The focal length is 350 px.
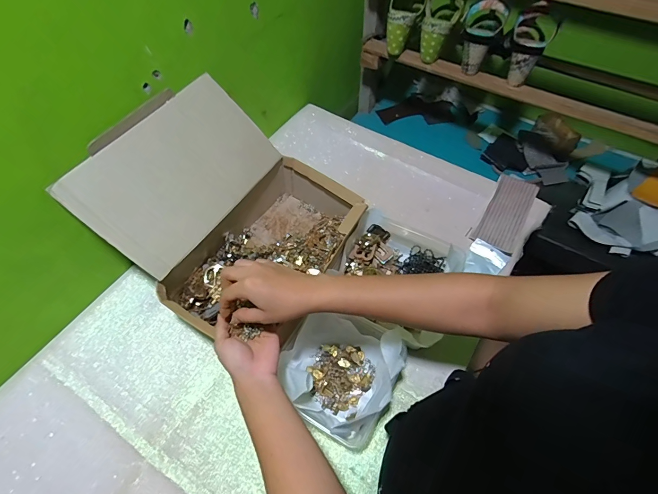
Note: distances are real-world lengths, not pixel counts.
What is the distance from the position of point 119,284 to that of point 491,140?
3.431ft

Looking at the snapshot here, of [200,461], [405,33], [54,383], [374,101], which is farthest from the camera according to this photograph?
[374,101]

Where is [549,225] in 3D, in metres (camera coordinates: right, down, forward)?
(0.545, -0.052, 0.859)

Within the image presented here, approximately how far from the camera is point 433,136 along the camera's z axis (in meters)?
1.093

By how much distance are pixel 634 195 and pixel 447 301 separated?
772 millimetres

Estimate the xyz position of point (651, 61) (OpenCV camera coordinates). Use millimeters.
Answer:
(785, -451, 846)

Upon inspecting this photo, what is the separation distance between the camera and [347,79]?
1070mm

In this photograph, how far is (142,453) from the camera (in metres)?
0.502

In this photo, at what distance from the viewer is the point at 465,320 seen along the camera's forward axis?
0.370 meters

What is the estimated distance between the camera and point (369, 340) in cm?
55.0

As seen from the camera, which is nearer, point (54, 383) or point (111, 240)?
point (111, 240)

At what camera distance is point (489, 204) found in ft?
2.333

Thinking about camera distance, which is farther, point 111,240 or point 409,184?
point 409,184

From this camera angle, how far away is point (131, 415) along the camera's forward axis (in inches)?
20.79

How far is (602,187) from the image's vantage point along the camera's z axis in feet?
2.928

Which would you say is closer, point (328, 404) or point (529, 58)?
point (328, 404)

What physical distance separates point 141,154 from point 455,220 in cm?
59.3

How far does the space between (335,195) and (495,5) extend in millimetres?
504

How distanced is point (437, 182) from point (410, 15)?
36.6cm

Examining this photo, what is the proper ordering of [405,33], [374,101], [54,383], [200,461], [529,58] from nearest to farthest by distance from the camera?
[200,461], [54,383], [529,58], [405,33], [374,101]

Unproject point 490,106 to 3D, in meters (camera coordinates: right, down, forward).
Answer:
(0.530, -0.459, 1.136)

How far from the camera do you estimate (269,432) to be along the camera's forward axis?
366 mm

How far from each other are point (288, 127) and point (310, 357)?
0.553 meters
